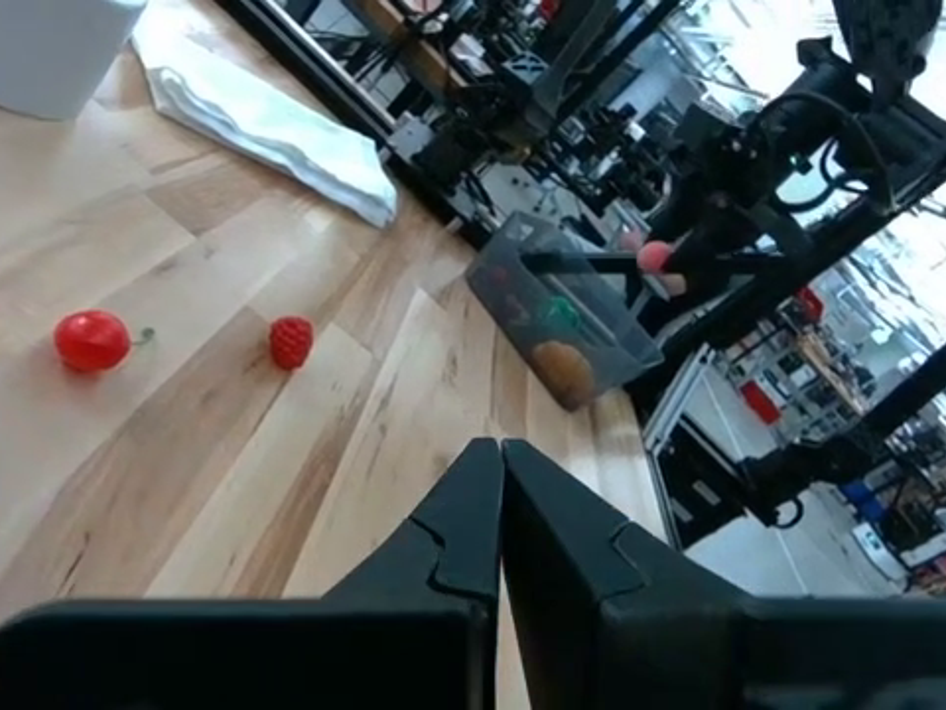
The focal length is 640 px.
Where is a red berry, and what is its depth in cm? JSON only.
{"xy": [292, 328], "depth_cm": 33.8}
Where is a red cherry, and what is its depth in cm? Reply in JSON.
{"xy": [89, 334], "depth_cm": 23.9}
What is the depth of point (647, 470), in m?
0.667
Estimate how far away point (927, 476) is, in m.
4.196
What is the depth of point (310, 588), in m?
0.261
